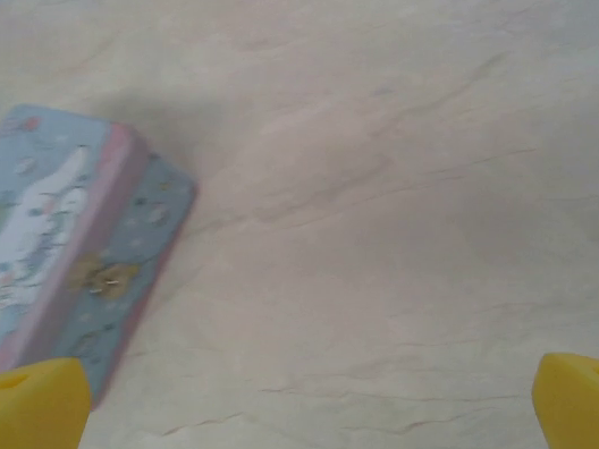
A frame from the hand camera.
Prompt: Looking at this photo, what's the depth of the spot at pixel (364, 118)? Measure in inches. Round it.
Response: 12

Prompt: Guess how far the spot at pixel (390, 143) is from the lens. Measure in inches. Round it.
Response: 11

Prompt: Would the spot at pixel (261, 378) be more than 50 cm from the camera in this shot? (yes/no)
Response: no

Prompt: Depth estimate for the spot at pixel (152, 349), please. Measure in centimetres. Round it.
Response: 29

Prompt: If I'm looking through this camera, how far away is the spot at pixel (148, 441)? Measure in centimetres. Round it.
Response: 27

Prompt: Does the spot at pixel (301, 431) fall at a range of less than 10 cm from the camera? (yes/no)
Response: no

